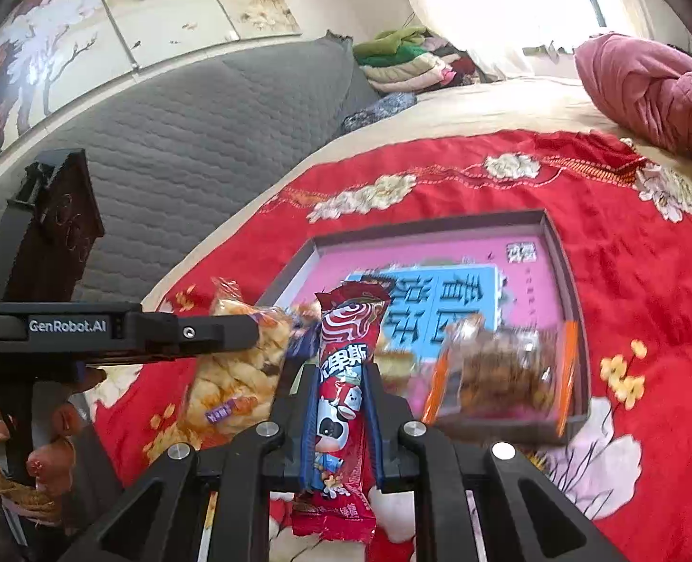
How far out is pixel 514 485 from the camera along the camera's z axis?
0.048 meters

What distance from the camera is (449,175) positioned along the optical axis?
1.419 ft

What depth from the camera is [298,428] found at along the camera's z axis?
3.07 inches

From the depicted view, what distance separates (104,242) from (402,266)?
0.687m

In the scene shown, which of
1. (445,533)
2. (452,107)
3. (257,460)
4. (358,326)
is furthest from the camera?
(452,107)

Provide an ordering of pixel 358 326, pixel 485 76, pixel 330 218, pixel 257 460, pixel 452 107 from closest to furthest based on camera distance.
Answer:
pixel 257 460
pixel 358 326
pixel 330 218
pixel 452 107
pixel 485 76

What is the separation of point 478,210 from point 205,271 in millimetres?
454

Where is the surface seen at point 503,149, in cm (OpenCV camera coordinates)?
(28.8, -24.5, 44.0)

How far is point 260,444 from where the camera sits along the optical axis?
6.6 centimetres

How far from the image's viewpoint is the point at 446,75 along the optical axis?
1401 millimetres

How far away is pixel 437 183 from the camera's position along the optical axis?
427 millimetres

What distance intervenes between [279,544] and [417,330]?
198 mm

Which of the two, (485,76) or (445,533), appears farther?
(485,76)

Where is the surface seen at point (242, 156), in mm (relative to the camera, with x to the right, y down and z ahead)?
(-338, -413, 857)

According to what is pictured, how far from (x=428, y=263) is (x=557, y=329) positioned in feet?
0.579

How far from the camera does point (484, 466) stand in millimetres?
60

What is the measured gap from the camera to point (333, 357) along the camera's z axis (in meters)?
0.115

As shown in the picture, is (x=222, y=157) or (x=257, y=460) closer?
(x=257, y=460)

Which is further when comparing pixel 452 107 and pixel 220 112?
pixel 452 107

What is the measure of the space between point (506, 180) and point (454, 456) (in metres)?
0.410

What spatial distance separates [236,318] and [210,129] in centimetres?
88.9

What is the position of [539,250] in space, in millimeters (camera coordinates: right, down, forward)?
(194, -34, 246)

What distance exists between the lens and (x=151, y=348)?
10.3 centimetres
